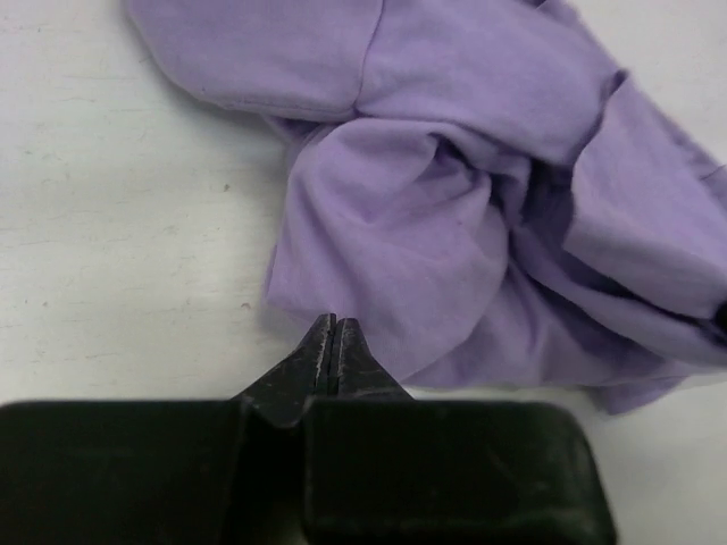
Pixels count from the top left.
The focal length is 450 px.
Am I right that the point at <606, 271> is closer to the camera than the point at <534, 311>, or not?
Yes
Length of the straight line joining the point at <534, 311> and the point at <450, 326>? Answer in a sentence.
My estimate is 5.5cm.
Camera-to-point at <492, 256> range? Answer in a sentence.
I'd estimate 18.4cm.
Checking: how far is the point at <539, 372> from my camera right now? Answer in a sentence.
I'd estimate 19.4cm.
How far does the camera sit from the point at <323, 68>? Answer in a sentence.
The depth is 15.8cm.
So is the point at <450, 326> further from the camera than 10cm, would you say?
Yes
please estimate depth for the point at <307, 353>
Tell me briefly.
Looks like 10.7cm.
how far is it the point at <606, 271> to the point at <307, 353>
Answer in a sentence.
I'd say 12.3cm.
